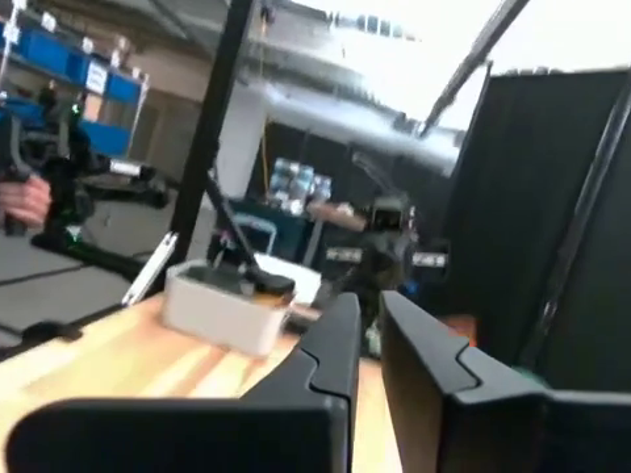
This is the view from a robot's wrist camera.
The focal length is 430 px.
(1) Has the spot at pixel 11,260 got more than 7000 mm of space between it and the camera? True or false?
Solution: false
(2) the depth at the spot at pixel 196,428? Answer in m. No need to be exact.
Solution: 0.04 m
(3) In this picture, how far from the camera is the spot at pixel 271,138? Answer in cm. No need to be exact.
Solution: 514 cm
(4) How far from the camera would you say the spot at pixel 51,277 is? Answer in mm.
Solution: 2892 mm
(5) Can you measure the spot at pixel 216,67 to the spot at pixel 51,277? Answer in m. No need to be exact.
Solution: 2.70 m
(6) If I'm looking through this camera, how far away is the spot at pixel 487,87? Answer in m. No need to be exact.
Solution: 1.69 m
